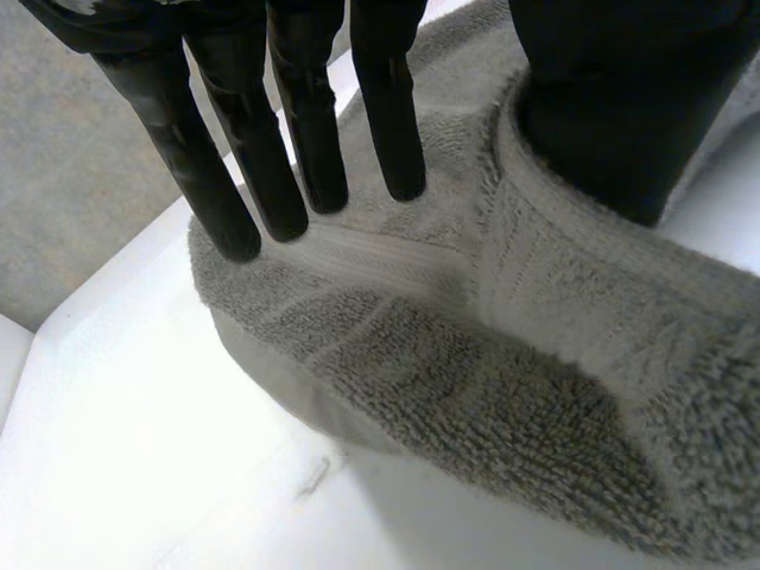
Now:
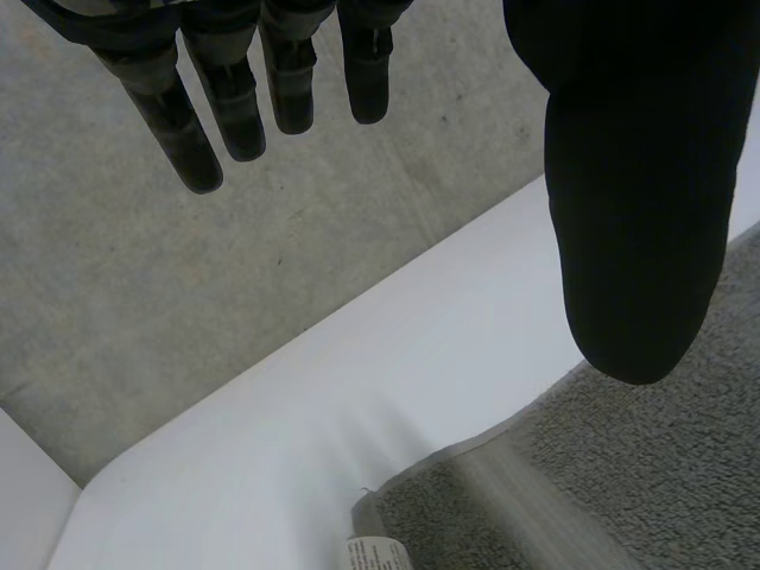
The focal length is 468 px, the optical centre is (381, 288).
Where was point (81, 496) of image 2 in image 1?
[35, 338]
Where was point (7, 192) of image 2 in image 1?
out of view
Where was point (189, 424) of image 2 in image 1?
[119, 263]
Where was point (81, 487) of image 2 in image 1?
[33, 332]
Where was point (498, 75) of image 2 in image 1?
out of view
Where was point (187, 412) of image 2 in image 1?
[116, 255]
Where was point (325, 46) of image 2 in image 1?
out of view
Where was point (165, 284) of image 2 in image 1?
[56, 130]
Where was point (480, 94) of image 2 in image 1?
out of view
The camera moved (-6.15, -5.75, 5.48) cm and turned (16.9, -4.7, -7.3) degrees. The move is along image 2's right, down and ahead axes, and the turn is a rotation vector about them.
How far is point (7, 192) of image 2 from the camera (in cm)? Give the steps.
Same point in image 1: out of view, so can't triangulate
Depth by eye ≈ 50.8 cm
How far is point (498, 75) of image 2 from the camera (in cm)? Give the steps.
Same point in image 1: out of view, so can't triangulate
Depth by eye ≈ 69.2 cm
